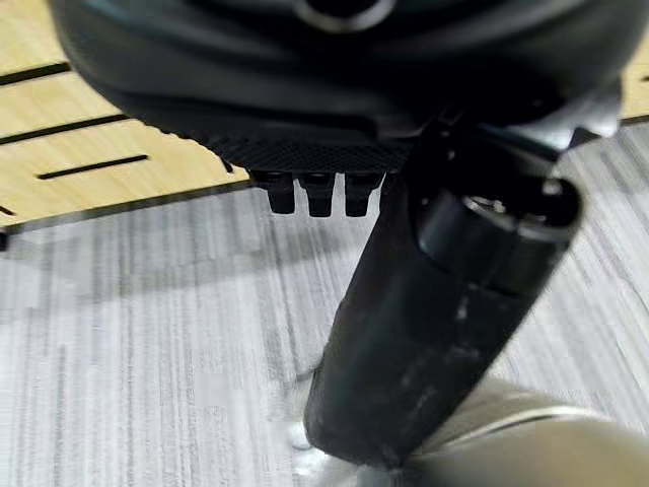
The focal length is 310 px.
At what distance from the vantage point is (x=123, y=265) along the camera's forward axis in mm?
667

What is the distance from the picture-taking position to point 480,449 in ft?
0.348

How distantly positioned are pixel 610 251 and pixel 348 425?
883 mm

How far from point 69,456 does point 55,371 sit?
157 mm

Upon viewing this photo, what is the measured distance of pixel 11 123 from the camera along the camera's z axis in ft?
1.440

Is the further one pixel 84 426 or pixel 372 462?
pixel 84 426

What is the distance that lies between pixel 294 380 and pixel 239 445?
14.0 centimetres

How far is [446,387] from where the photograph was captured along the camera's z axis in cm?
6.6

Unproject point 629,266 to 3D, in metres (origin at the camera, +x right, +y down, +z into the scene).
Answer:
(0.653, 0.021, 0.696)

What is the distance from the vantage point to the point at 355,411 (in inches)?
3.08

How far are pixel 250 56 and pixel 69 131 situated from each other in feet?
2.036

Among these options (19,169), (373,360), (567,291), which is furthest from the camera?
(567,291)

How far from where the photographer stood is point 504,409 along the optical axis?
0.118 m

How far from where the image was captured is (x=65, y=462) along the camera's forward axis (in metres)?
0.535

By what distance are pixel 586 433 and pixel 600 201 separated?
0.859 m

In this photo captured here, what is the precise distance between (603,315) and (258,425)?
735mm

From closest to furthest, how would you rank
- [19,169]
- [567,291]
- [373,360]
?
[373,360], [19,169], [567,291]

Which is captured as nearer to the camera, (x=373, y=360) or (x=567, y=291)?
(x=373, y=360)

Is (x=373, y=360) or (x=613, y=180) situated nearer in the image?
(x=373, y=360)

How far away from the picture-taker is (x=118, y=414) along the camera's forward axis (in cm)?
56.4

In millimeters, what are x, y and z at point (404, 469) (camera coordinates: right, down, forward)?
(19, 63, 93)

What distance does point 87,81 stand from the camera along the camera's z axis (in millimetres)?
57

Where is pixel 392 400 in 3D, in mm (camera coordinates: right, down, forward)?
(12, 33, 71)
